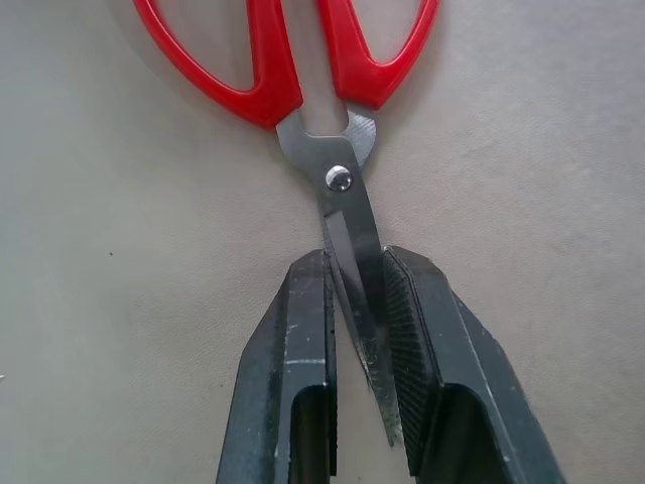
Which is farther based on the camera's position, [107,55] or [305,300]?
[107,55]

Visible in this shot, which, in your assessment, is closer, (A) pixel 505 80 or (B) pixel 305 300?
(B) pixel 305 300

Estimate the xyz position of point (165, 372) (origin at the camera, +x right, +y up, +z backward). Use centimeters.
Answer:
(-4.0, -3.3, -10.2)

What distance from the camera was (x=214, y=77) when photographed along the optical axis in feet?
0.324

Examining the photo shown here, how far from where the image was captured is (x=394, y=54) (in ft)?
0.341

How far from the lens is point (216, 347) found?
0.102m

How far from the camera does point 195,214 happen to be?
0.103 meters

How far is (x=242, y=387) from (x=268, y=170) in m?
0.060

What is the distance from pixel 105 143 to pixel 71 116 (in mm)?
11

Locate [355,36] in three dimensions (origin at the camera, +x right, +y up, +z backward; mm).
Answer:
(8, 52, -99)

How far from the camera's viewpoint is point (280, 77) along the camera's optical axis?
0.098 m

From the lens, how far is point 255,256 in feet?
0.340

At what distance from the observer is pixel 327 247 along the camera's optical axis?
0.327 ft

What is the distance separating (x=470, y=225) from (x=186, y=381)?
0.277 ft

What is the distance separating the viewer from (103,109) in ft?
0.334

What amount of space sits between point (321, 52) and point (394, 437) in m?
0.102

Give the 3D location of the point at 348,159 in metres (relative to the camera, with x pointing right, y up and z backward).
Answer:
(0.006, 0.021, -0.098)

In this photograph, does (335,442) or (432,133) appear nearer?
(335,442)

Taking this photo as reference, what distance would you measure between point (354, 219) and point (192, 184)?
4.3cm

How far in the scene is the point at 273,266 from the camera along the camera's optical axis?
0.341ft

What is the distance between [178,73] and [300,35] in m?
0.033
